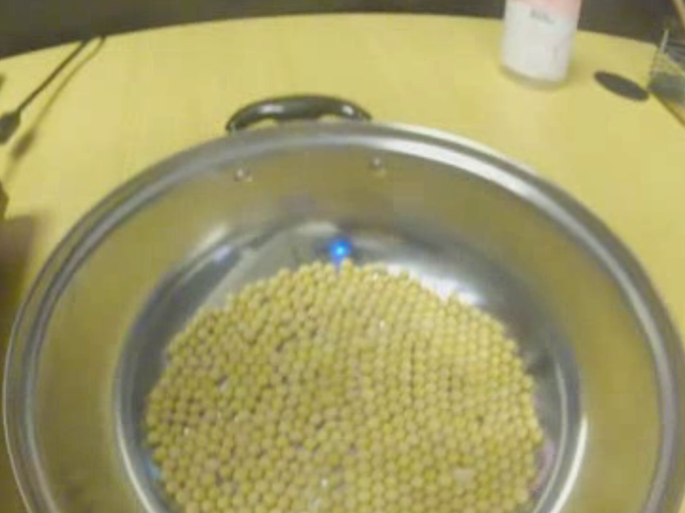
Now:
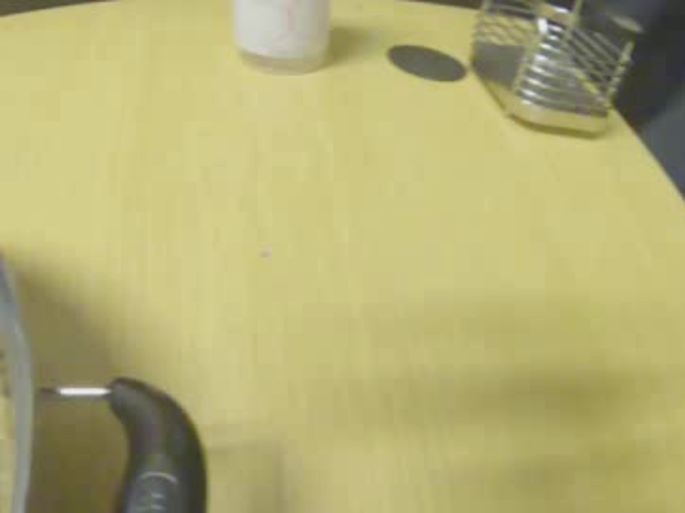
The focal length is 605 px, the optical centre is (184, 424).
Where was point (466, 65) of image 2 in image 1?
[645, 88]
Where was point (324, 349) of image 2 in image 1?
[668, 277]
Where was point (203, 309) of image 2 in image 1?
hidden
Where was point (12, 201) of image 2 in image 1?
hidden
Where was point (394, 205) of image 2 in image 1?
[659, 191]
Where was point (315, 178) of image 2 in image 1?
[609, 171]
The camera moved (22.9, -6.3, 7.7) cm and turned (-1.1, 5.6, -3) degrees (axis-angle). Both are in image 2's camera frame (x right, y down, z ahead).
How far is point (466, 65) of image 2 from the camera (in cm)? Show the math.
In image 1: (645, 88)
Lens distortion: too large to triangulate
Estimated depth ≈ 34.1 cm
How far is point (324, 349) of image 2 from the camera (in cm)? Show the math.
In image 1: (668, 277)
Lens distortion: too large to triangulate
Estimated depth ≈ 23.7 cm
